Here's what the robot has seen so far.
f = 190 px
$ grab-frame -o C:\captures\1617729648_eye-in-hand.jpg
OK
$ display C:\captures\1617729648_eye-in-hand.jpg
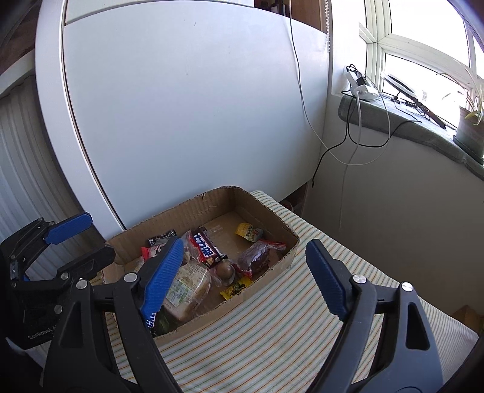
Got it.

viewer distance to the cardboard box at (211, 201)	32.8 centimetres
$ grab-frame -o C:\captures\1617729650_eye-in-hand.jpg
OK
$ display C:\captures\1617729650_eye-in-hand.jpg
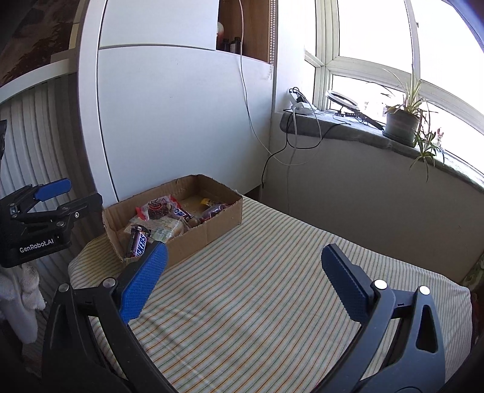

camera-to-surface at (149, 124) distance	35.2 centimetres
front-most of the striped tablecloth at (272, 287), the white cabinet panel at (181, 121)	the striped tablecloth
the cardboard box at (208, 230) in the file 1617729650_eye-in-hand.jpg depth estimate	31.5 centimetres
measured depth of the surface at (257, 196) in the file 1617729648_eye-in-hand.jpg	39.5 centimetres
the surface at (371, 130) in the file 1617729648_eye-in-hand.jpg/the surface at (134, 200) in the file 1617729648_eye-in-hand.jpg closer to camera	the surface at (134, 200) in the file 1617729648_eye-in-hand.jpg
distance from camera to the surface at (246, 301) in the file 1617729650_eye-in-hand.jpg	23.7 centimetres
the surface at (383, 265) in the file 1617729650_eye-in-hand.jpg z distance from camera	27.0 centimetres
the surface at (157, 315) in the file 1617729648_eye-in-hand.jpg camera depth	17.3 centimetres
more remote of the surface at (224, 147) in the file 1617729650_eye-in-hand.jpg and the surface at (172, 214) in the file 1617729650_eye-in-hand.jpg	the surface at (224, 147) in the file 1617729650_eye-in-hand.jpg
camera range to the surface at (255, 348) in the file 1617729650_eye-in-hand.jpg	17.2 centimetres
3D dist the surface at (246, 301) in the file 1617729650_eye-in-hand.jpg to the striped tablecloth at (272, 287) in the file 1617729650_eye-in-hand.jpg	4.8 centimetres
